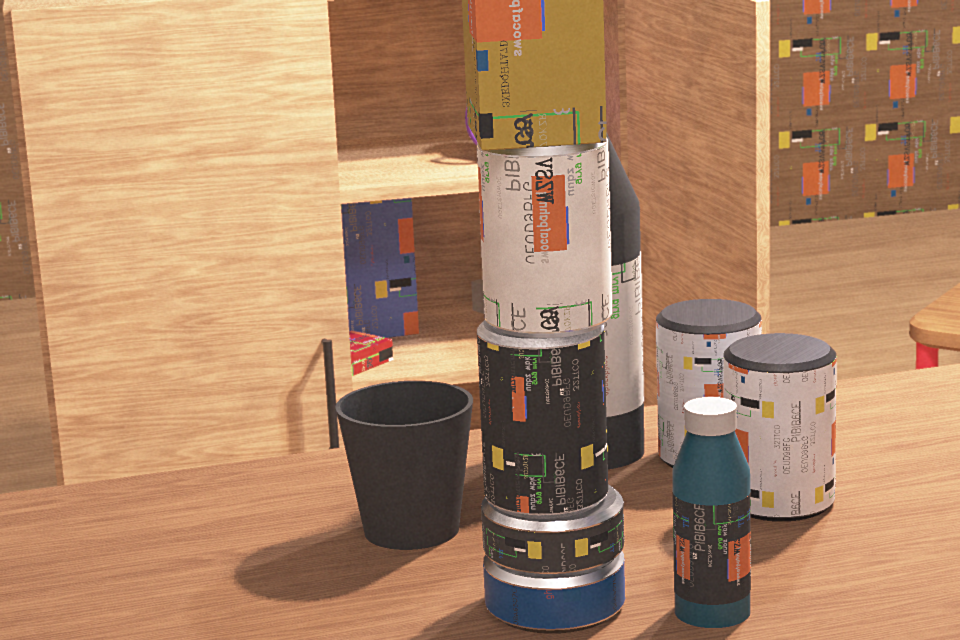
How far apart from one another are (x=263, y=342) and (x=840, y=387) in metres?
0.87

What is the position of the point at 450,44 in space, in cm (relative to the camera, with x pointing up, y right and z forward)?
(34.9, -3.7, 248.3)

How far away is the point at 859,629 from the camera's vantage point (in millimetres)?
1142

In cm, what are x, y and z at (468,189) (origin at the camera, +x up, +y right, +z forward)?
(15.0, -1.3, 224.9)

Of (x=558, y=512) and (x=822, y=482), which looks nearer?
(x=558, y=512)

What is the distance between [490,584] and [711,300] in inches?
13.26

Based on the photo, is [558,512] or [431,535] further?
[431,535]

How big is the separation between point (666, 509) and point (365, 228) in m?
1.13

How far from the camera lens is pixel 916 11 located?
4.69 metres

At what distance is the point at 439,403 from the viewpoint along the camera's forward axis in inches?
51.96

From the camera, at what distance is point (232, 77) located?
7.030 ft

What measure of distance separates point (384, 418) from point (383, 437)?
0.08 metres

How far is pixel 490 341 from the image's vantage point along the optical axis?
1120 mm

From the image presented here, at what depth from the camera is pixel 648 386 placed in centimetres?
230.9

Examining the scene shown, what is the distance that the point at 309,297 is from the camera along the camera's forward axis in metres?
2.23

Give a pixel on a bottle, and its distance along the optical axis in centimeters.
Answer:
[711,518], 113.1 centimeters

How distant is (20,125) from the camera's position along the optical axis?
6.972 feet

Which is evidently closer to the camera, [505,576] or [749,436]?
[505,576]
